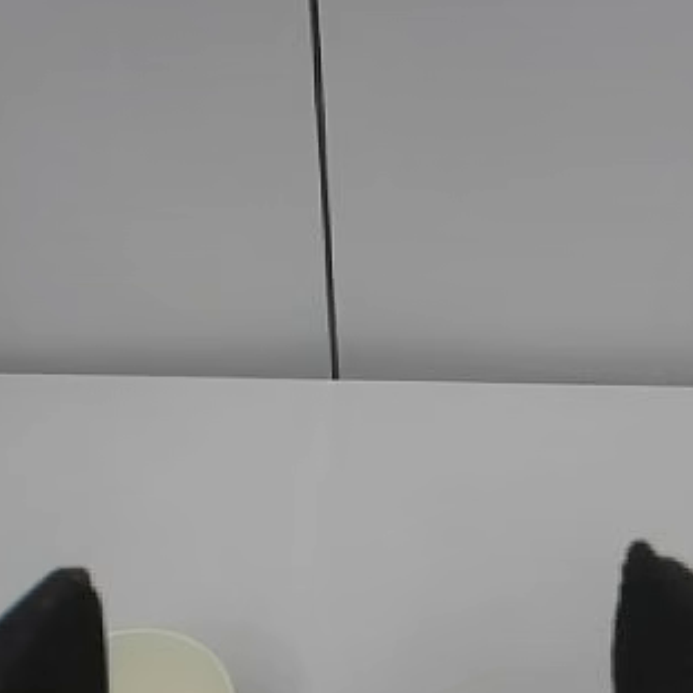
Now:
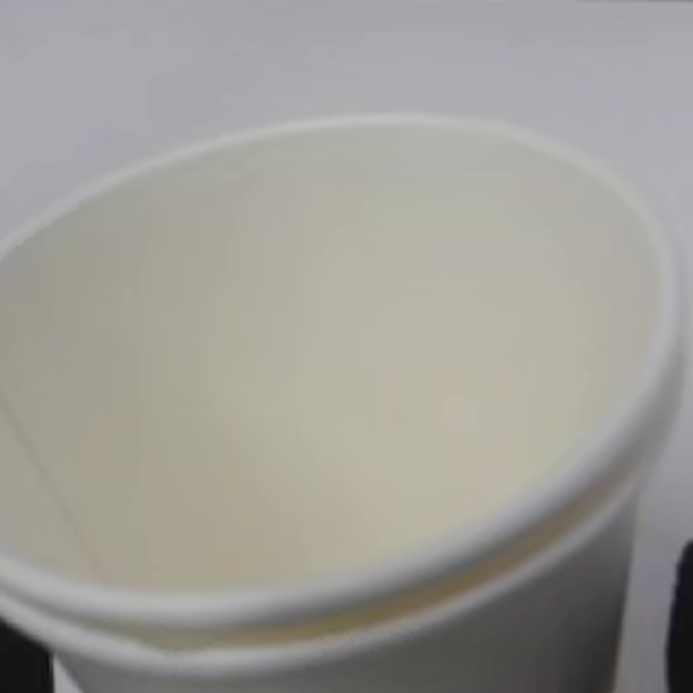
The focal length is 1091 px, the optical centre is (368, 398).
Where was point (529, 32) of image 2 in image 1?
[106, 394]
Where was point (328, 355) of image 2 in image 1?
hidden
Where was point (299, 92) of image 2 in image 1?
out of view
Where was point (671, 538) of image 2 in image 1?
hidden
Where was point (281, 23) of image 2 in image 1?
out of view
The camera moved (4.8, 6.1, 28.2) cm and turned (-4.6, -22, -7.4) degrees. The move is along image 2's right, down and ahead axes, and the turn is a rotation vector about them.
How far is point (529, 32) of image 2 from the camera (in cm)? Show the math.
Match in image 1: (106, 394)
Lens distortion: small
Corrected for the turn = (106, 394) rotated by (4.6, 22, 7.4) degrees = (538, 300)
Disparity in y = 300 - 32 = 268 px
Pixels from centre = 300 - 398 = -98 px
Depth = (focal length · move down - pixels from centre · move ahead) / disparity = (1091 · 6.1 - (-98) · 28.2) / 268 = (6655.1 - (-2763.6)) / 268 = 9418.7 / 268 = 35.1 cm
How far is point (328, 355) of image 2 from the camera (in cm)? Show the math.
Match in image 1: hidden, so can't triangulate
Estimated depth ≈ 12.7 cm
